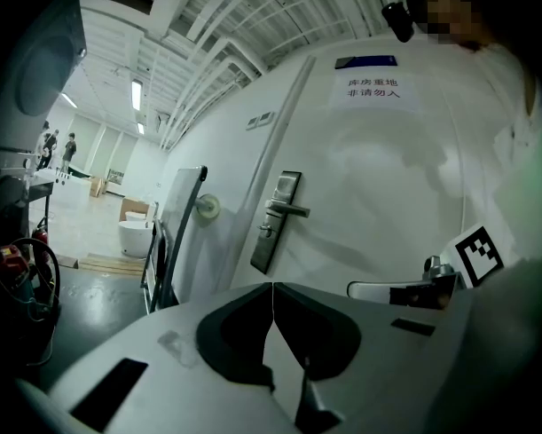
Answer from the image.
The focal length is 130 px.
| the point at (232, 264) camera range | 0.50m. |
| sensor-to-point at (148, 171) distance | 3.49m. |
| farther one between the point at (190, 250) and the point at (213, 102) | The point at (213, 102). |
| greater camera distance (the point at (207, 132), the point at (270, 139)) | The point at (207, 132). |
